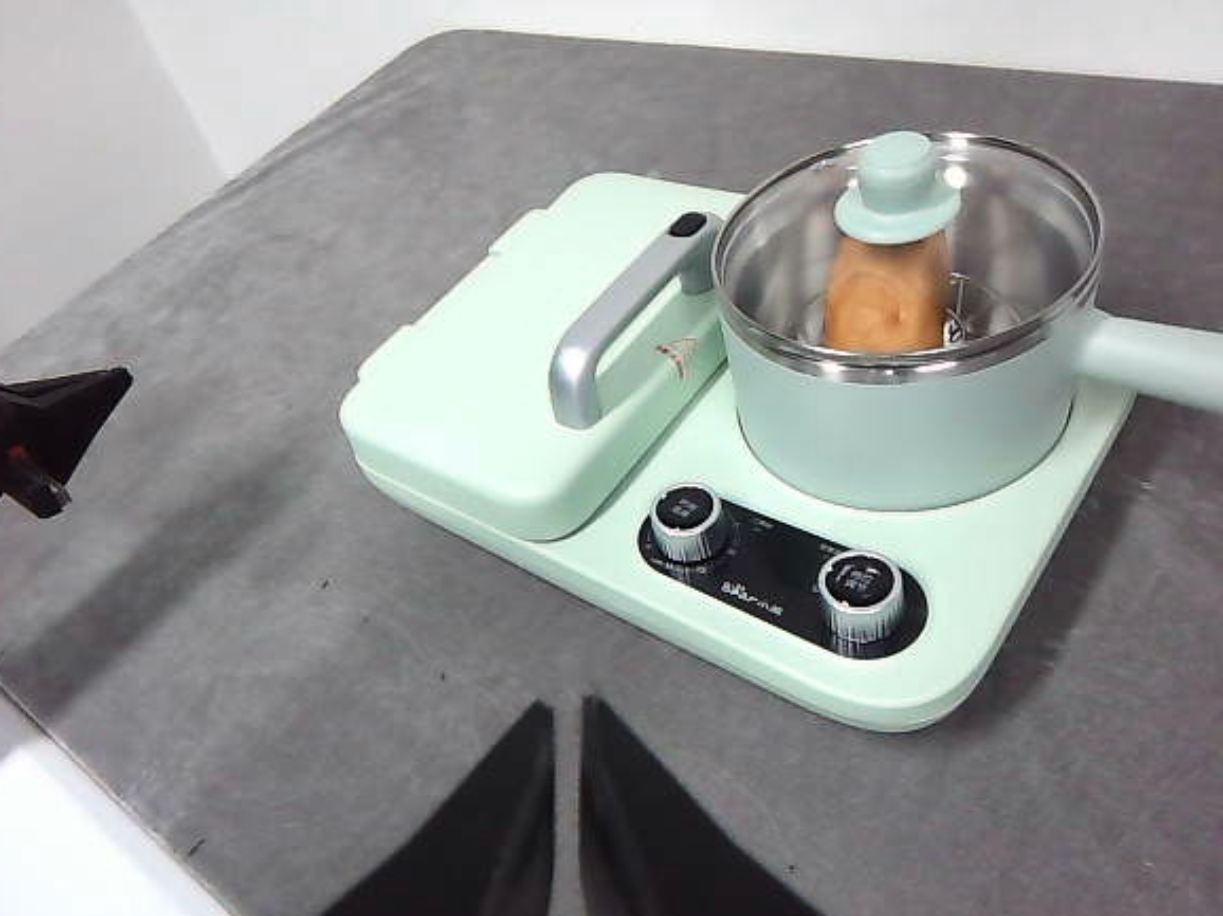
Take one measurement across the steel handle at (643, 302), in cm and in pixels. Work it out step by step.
Actual size ≈ 13.0 cm
Edges: (552, 410), (716, 219)
Size in pixels = √((716 − 552)² + (410 − 219)²) = 252 px
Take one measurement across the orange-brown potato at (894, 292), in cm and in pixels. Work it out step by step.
Actual size ≈ 4.8 cm
Edges: (828, 292), (946, 292)
Size in pixels = 946 − 828 = 118 px
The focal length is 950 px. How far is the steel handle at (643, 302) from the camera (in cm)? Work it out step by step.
Depth = focal length × actual size / size in pixels = 950 × 13.0 / 252 = 49.0 cm
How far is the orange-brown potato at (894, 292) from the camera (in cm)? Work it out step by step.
Depth = focal length × actual size / size in pixels = 950 × 4.8 / 118 = 38.6 cm
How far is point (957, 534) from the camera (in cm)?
40.9
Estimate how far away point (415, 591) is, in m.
0.536
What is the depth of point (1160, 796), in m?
0.373
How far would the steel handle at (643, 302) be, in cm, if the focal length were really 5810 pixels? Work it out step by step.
Depth = focal length × actual size / size in pixels = 5810 × 13.0 / 252 = 299.7 cm
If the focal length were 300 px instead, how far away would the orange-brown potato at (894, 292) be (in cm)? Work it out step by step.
Depth = focal length × actual size / size in pixels = 300 × 4.8 / 118 = 12.2 cm
